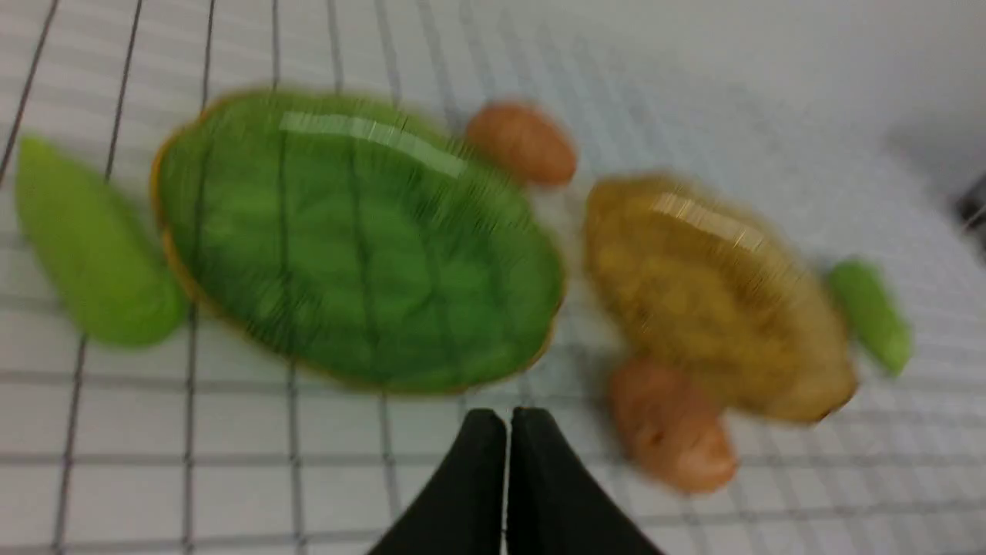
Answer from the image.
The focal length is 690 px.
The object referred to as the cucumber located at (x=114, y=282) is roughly 4.6 in long.
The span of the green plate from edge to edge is 9.3 in.
